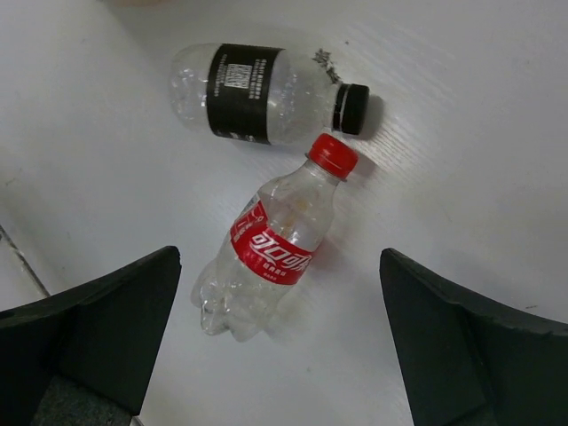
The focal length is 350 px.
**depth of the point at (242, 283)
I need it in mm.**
229 mm

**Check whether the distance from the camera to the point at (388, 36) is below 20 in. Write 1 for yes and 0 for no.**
1

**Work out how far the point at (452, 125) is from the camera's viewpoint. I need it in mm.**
220 mm

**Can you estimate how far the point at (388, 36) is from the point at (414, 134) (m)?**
0.07 m

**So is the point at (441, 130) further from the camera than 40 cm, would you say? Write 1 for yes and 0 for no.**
0

